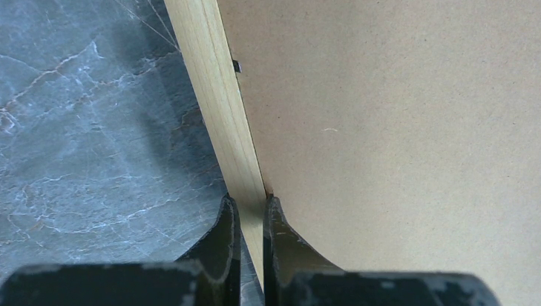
(1) From where this photo was taken, how far away is point x=87, y=299? Measure in cm. Answer in JSON.
Solution: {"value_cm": 3.0}
(2) How much distance separates the camera from point x=487, y=57? Measure in cm. Answer in JSON.
Solution: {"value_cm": 14.5}
(3) I want to know how far point x=134, y=98 is from point x=122, y=156. Measure in cm. Answer in JSON.
Solution: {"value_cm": 2.7}
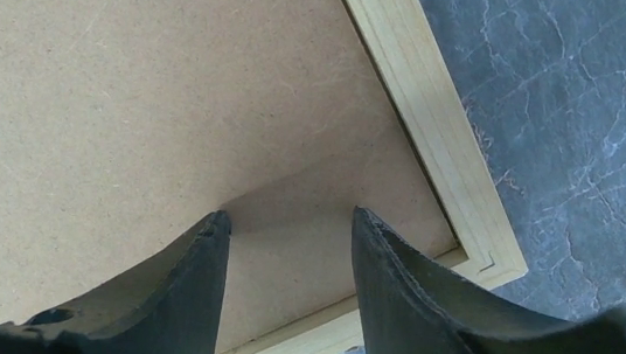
(4) From where this photo was taken, how far away is point x=313, y=159? Measure in cm. Answer in JSON.
Solution: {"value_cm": 14.7}
(5) How much distance separates the camera from point x=293, y=268? Measure in cm. Answer in JSON.
Solution: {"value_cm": 16.3}
(6) I want to know how far point x=54, y=203 is from point x=623, y=71. Measure in cm. Answer in JSON.
Solution: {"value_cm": 17.0}
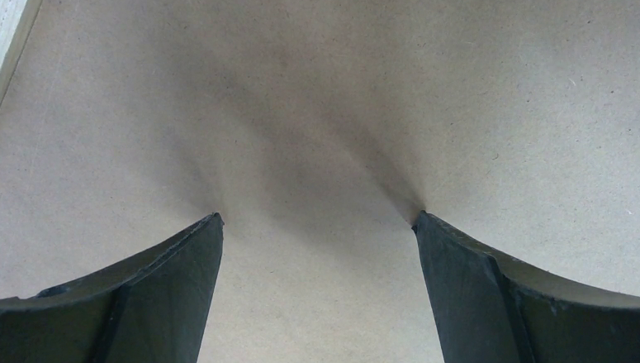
(7) From where this photo was taken, how far away is point x=277, y=293? Measure in cm. Answer in JSON.
Solution: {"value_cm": 17.8}
(8) How much distance separates the camera from point x=221, y=313? Measure in cm. Answer in JSON.
Solution: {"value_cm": 18.7}
(9) I want to know how far point x=342, y=202 is from point x=396, y=227. Measure in cm. Answer in JSON.
Solution: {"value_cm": 2.7}
